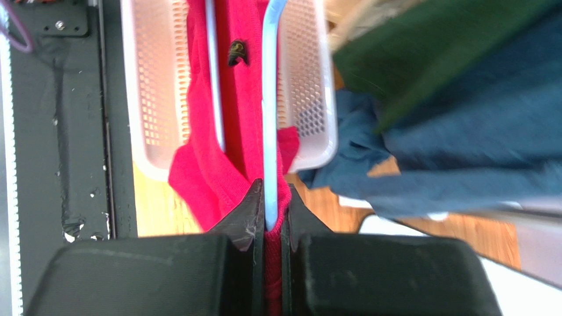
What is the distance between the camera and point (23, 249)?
15.83 inches

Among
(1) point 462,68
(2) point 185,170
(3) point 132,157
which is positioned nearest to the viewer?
(1) point 462,68

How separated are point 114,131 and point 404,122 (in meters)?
0.42

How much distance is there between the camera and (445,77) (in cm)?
26.2

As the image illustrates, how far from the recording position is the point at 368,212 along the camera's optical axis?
502mm

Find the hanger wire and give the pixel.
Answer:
(269,131)

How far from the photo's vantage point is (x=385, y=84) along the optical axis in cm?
35.5

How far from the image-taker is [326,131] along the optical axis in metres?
0.40

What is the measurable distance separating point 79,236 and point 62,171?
0.329 feet

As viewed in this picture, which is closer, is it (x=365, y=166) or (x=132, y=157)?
(x=132, y=157)

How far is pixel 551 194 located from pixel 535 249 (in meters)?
0.49

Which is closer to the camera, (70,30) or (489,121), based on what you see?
(489,121)

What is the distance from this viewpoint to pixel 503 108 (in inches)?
9.56

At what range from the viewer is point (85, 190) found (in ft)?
1.39

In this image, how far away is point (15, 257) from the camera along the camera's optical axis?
400 mm

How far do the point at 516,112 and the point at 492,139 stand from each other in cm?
2.9

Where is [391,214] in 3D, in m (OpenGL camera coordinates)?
(0.136, -0.069, -0.335)

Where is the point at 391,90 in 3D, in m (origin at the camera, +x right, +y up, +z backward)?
(0.143, 0.083, -0.354)
